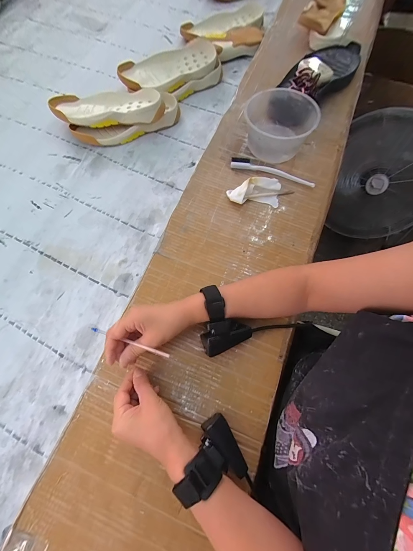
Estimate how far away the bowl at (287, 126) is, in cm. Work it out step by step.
Edge pixels: (243, 113), (321, 113)
Actual size ≈ 15.6 cm
Apparent size = 321 - 243 = 78 px
Focal length ≈ 250 px
Depth = focal length * actual size / apparent size = 250 * 15.6 / 78 = 50.0 cm
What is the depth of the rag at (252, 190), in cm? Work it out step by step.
Edge pixels: (225, 192), (277, 198)
Actual size ≈ 10.0 cm
Apparent size = sqrt((277 - 225)^2 + (198 - 192)^2) = 52 px
Depth = focal length * actual size / apparent size = 250 * 10.0 / 52 = 48.1 cm
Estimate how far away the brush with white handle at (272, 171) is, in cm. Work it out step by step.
Edge pixels: (230, 162), (314, 183)
Actual size ≈ 17.6 cm
Apparent size = sqrt((314 - 230)^2 + (183 - 162)^2) = 87 px
Depth = focal length * actual size / apparent size = 250 * 17.6 / 87 = 50.6 cm
